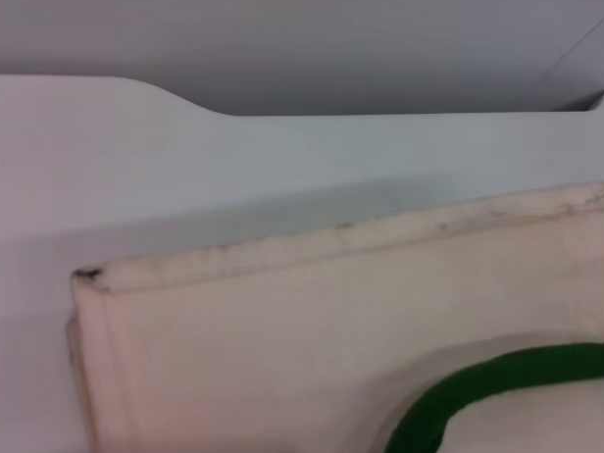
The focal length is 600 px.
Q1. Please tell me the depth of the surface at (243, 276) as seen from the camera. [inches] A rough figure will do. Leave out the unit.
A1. 9

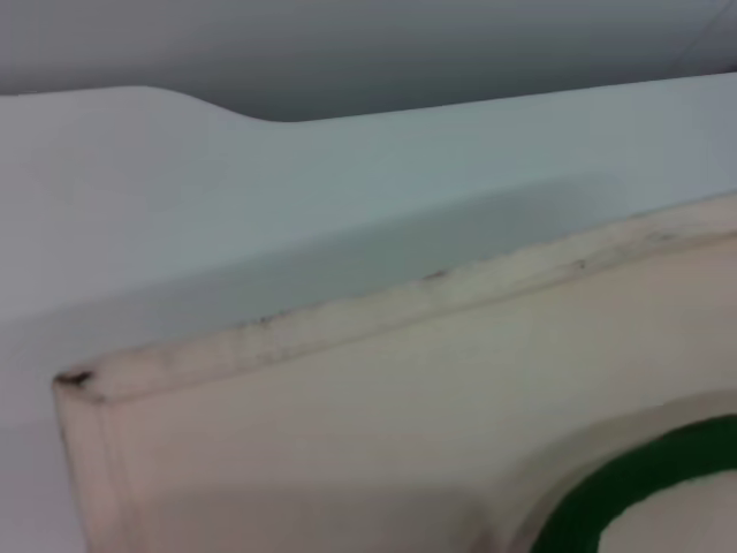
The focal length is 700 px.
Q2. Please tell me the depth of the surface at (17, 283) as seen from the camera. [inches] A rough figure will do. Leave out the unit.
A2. 9

